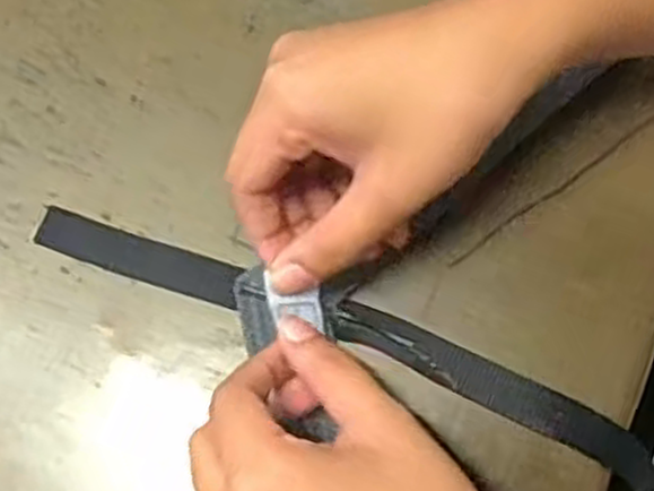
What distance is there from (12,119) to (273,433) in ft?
0.615

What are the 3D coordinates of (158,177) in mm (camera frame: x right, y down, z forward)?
(-63, -26, 360)

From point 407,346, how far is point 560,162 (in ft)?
0.326

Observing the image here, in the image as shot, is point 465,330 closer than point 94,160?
Yes

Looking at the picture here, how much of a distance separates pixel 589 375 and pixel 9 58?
263mm

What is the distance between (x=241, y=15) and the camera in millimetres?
381

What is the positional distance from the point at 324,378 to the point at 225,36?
0.163m

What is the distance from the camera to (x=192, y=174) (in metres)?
0.359

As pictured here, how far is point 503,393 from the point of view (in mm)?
317

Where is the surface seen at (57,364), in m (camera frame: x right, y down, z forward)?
(-0.097, 0.045, 0.341)

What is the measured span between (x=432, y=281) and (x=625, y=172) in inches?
3.56

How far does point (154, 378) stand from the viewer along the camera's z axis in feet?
1.102

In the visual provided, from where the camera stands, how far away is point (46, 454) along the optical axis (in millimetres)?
332

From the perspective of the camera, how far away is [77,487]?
327mm

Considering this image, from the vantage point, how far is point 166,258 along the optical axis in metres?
0.349

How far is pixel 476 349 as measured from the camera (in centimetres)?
32.5

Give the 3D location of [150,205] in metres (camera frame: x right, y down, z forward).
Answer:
(-0.066, -0.015, 0.356)

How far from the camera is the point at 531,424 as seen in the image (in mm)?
312

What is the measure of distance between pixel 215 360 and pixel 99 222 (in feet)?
0.237
